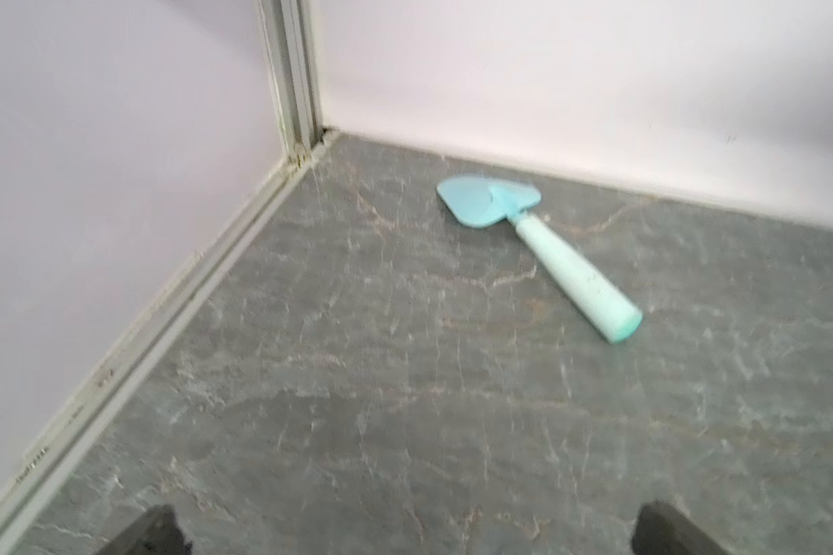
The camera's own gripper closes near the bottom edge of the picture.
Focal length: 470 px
In the photo, the small teal trowel at pixel column 483, row 200 is found to the right of the gripper.
In the gripper's forward direction, the gap from the tips to the small teal trowel at pixel column 483, row 200 measures 0.282 metres.
